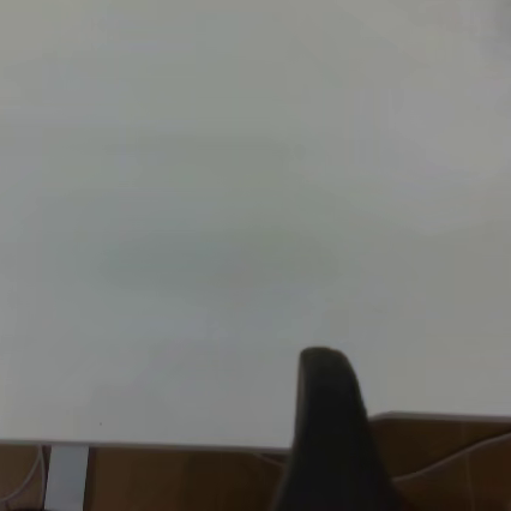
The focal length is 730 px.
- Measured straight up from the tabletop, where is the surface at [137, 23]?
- Approx. 0.0 centimeters
